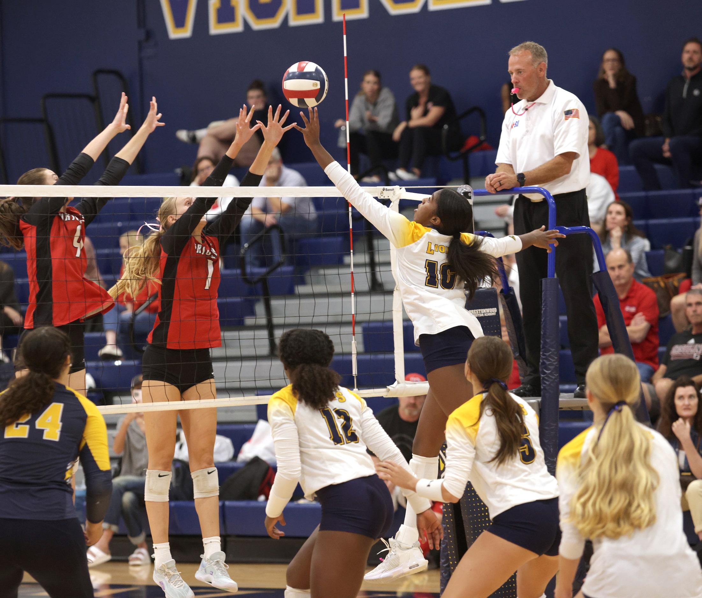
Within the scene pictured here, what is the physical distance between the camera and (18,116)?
1030 inches

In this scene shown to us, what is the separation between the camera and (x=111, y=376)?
19094 mm

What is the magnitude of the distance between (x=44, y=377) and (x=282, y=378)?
997 centimetres

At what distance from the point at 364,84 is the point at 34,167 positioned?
670cm

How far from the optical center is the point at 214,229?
391 inches

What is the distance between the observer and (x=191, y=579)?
556 inches

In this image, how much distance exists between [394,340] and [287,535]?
16.6ft

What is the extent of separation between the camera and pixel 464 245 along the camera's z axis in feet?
29.3

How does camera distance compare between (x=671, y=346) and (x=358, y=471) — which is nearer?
(x=358, y=471)

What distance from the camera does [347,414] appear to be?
773cm

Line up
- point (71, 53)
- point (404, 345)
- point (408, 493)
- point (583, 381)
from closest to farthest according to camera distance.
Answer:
point (408, 493), point (583, 381), point (404, 345), point (71, 53)

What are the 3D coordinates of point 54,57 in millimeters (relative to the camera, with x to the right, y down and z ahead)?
(-4283, -3493, 25687)

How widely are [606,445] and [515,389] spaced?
149 inches

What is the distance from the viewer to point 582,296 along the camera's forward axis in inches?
398

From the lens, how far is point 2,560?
670cm

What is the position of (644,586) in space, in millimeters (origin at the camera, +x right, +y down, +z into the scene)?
(1007, 988, 6098)

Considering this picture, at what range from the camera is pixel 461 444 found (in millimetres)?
7297

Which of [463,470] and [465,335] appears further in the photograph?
[465,335]

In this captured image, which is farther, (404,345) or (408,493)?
(404,345)

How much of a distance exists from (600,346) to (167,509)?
660cm

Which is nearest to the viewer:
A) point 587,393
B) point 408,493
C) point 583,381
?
point 587,393

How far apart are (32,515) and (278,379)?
10.3 metres

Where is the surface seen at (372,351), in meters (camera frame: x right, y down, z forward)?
(0.22, 0.52, 17.86)
